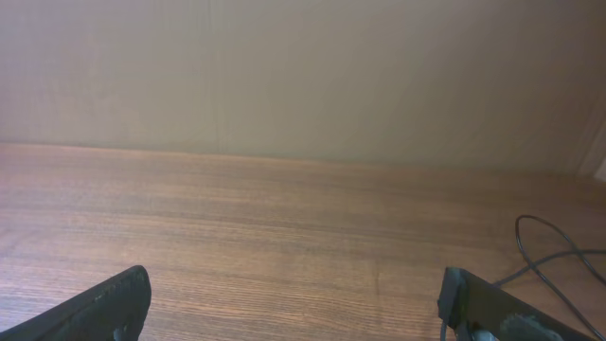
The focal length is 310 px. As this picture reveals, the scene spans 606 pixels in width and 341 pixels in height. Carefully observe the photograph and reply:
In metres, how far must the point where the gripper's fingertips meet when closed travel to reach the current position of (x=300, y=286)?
0.253

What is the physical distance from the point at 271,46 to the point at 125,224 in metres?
0.382

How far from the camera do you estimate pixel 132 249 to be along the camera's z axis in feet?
1.228

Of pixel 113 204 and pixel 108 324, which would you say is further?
pixel 113 204

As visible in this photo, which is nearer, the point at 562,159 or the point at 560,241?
the point at 560,241

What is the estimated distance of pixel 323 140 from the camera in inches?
24.76

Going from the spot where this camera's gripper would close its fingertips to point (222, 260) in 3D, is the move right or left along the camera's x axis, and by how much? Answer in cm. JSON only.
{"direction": "left", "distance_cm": 9.1}

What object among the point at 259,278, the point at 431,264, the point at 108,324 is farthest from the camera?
the point at 431,264

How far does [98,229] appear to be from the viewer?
1.342 feet

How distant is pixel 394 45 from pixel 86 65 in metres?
0.594

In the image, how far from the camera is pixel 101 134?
0.664 metres

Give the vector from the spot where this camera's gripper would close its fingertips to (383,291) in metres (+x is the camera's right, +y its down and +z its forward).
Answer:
(0.089, 0.096, 0.234)

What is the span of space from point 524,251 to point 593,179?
13.96 inches

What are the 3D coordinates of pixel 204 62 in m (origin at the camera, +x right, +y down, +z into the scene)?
(-0.181, -0.204, 0.583)

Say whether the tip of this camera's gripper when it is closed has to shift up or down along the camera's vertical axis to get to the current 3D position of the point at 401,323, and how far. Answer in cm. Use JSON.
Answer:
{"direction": "down", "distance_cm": 11.3}

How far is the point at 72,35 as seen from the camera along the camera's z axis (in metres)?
0.580

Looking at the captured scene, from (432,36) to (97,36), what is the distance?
0.618 m

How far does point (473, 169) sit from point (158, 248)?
58.4 centimetres

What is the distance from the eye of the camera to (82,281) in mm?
327

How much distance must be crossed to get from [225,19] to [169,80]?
0.541 feet

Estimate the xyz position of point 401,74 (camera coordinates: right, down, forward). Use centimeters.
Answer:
(18.8, -17.5, 56.3)

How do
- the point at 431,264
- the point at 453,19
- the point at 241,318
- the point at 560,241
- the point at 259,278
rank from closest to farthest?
the point at 241,318 < the point at 259,278 < the point at 431,264 < the point at 560,241 < the point at 453,19

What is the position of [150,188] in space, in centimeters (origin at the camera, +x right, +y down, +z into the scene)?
(-24.9, 3.2, 50.9)

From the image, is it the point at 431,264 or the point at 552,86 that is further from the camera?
the point at 552,86

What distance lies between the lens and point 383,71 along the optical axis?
1.851 feet

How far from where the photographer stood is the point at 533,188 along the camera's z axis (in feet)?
1.792

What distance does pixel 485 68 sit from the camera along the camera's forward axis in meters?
0.547
